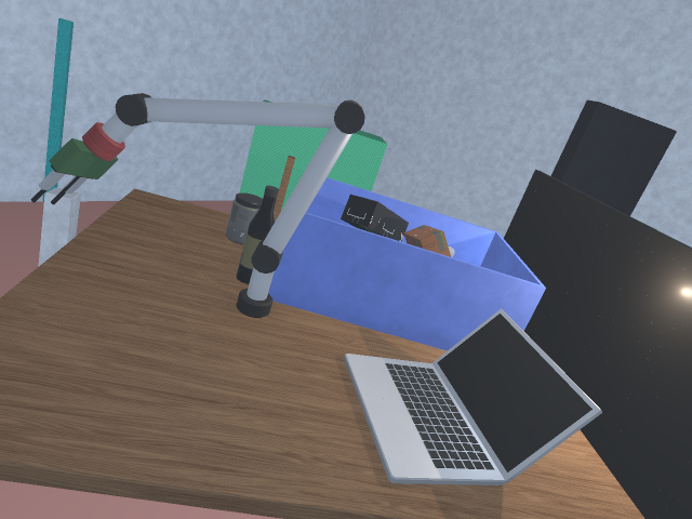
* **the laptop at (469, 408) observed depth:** 90 cm
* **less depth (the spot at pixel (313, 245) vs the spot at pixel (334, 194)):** the spot at pixel (313, 245)
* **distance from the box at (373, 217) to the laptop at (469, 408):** 49 cm
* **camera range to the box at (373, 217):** 116 cm
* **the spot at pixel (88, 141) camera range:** 90 cm
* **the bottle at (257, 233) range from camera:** 108 cm
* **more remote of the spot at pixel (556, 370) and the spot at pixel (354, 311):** the spot at pixel (354, 311)
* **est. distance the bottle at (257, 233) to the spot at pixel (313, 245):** 14 cm
